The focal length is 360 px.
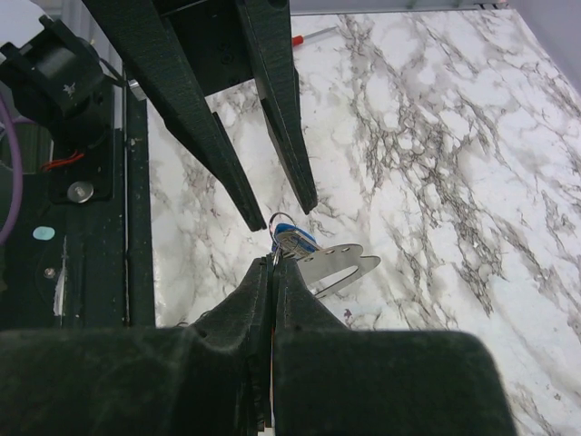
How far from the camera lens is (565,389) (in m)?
0.389

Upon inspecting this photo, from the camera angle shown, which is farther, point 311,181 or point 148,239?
point 148,239

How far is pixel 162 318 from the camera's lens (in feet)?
1.247

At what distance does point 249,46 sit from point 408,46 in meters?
0.581

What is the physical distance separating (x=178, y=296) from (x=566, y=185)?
21.99 inches

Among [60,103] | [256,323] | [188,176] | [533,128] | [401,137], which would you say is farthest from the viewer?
[533,128]

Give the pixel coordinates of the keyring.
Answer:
(280,222)

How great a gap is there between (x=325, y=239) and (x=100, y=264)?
0.859ft

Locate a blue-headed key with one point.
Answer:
(297, 239)

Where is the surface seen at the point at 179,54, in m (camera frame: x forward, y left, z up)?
(0.122, 0.039, 0.057)

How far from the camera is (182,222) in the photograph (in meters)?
0.430

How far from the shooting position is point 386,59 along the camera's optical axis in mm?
592

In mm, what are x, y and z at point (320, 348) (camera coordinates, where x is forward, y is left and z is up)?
(32, -2, -11)

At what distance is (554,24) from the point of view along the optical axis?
0.645 m

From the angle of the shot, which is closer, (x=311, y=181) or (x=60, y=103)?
(x=311, y=181)

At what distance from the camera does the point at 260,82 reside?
0.138 meters

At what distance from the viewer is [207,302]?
39.2 centimetres

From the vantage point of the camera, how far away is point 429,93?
568 mm

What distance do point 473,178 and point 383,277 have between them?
21.0 cm
